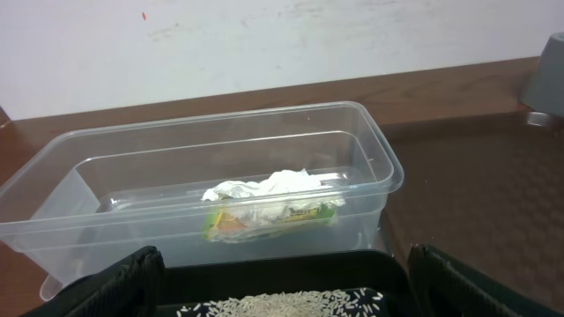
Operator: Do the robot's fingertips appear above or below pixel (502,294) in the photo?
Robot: Above
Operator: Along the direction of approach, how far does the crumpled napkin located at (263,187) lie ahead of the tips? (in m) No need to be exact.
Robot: 0.18 m
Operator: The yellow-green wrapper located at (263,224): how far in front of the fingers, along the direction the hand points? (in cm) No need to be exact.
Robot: 10 cm
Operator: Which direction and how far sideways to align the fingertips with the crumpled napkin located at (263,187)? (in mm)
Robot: 20 mm left
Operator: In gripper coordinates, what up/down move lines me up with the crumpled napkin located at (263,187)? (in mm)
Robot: 82 mm down
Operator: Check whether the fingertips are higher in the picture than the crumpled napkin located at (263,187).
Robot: No
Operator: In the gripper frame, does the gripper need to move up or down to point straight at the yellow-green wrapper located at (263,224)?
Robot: Down
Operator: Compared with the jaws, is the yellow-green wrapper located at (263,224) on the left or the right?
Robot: Left
